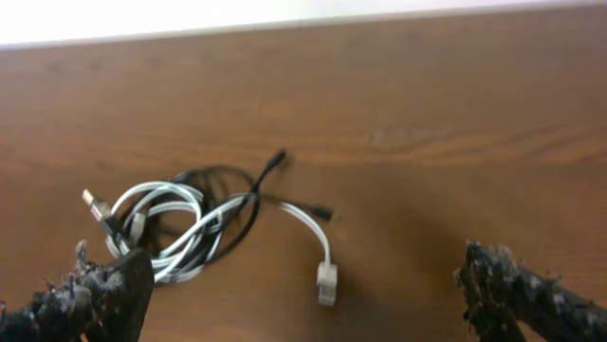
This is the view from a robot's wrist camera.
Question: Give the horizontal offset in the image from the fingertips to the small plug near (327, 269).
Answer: Probably 1.9 cm right.

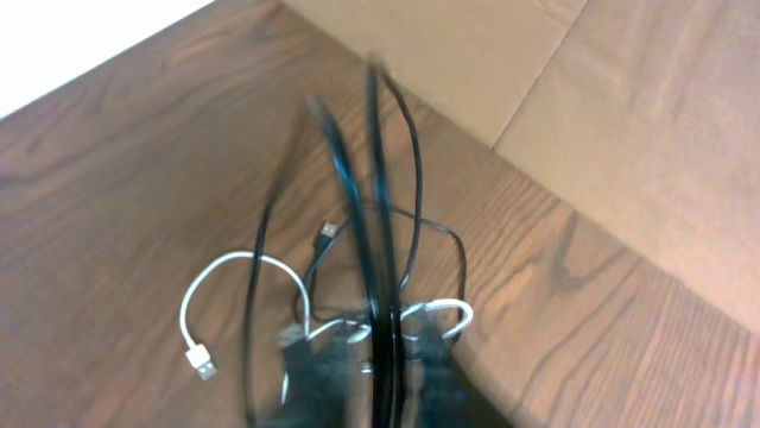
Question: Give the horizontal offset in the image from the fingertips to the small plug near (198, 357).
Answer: Probably 15.6 cm left.

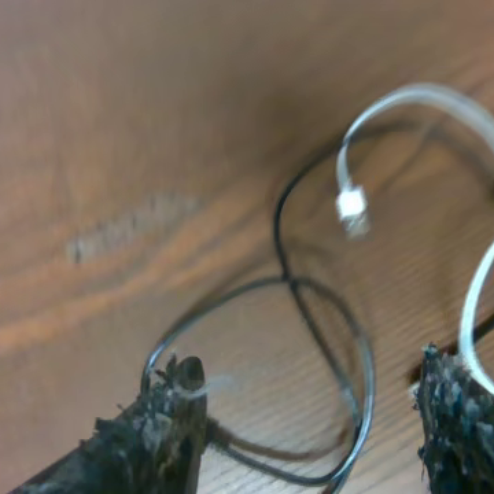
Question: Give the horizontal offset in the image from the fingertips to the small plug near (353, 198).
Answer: Probably 2.8 cm right.

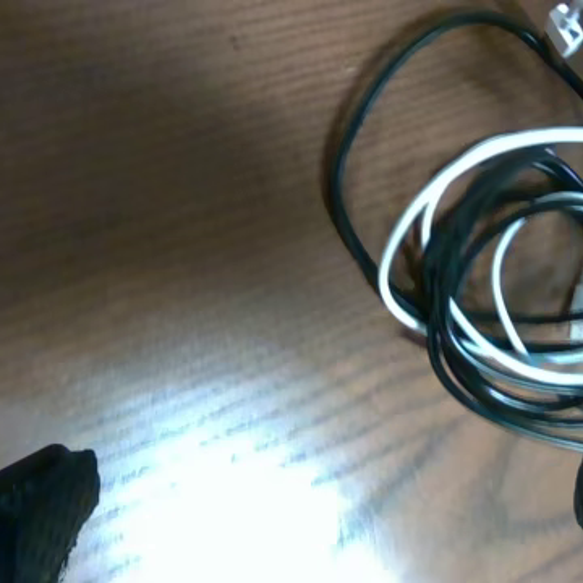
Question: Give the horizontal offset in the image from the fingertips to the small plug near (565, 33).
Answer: Probably 8.8 cm right.

